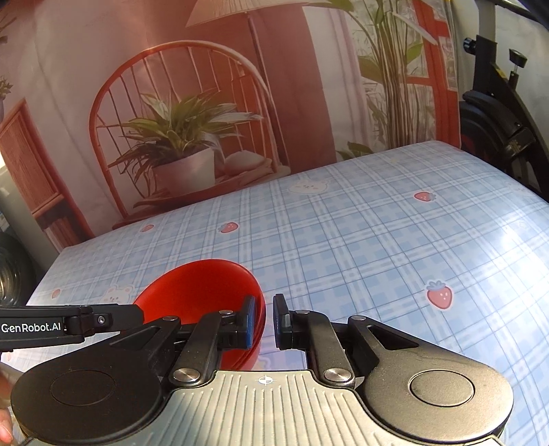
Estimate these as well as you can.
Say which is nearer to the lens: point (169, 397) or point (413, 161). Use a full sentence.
Of point (169, 397) and point (413, 161), the camera is closer to point (169, 397).
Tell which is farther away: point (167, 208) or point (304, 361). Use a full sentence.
Of point (167, 208) and point (304, 361), the more distant from the viewpoint is point (167, 208).
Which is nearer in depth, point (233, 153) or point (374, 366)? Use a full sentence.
Looking at point (233, 153) and point (374, 366), what sits nearer the lens is point (374, 366).
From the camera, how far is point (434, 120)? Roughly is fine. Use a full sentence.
Point (434, 120) appears at a camera distance of 47 cm.
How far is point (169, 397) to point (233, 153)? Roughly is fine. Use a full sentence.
Point (169, 397) and point (233, 153) are 52 cm apart.
